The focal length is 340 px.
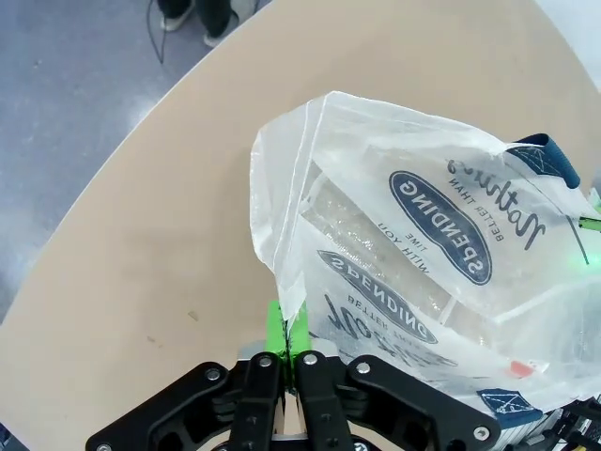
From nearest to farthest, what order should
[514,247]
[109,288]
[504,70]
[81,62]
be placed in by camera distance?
[514,247] < [109,288] < [504,70] < [81,62]

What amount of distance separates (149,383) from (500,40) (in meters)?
0.71

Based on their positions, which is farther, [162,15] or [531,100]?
[162,15]

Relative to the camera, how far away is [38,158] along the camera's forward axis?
109.7cm

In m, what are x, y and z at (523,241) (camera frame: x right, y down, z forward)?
(0.205, 0.010, 0.266)

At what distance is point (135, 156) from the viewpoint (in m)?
0.34

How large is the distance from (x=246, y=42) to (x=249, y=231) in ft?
0.73

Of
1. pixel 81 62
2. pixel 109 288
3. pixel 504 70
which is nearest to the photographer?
pixel 109 288

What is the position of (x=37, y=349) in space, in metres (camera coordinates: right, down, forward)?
(-0.340, 0.155, 0.327)

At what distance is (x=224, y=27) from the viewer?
116.2 centimetres

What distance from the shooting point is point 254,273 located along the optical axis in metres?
0.37

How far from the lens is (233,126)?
0.36 metres

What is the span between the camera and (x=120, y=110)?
114.4cm

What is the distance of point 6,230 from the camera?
1080 millimetres

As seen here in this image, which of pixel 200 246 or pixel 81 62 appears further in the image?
pixel 81 62

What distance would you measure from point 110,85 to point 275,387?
1433 millimetres

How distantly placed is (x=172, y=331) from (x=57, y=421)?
243 millimetres

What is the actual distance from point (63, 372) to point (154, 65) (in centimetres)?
120.5

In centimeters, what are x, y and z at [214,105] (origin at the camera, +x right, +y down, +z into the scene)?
(-9.5, -13.9, 35.6)

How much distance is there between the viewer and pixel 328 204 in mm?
362

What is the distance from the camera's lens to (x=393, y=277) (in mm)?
377

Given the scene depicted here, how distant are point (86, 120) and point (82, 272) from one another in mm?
1102

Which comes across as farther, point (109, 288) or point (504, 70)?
point (504, 70)
